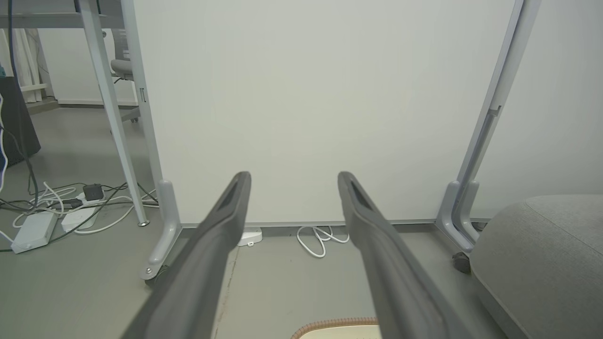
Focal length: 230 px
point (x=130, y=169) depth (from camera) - 801 mm.
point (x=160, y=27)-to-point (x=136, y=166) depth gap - 775 mm.
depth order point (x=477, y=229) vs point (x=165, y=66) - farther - Point (x=477, y=229).
